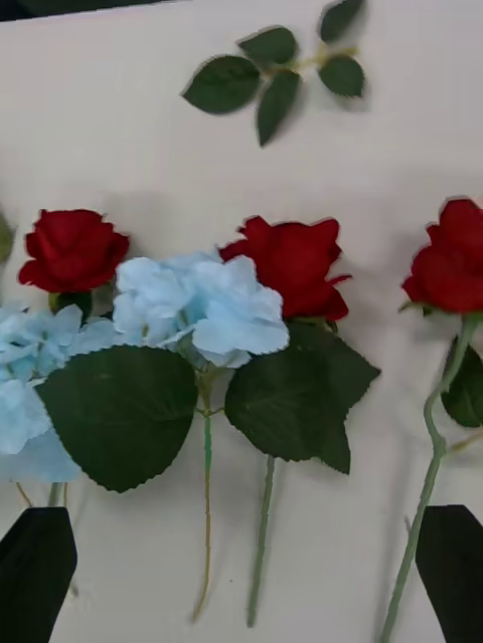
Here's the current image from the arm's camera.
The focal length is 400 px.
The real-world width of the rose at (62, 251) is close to 79 millimetres.
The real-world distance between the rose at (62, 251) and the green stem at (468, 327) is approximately 293 millimetres.
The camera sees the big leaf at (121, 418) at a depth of 219 millimetres.
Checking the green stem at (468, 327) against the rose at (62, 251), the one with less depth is the green stem.
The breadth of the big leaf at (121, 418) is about 81 millimetres.
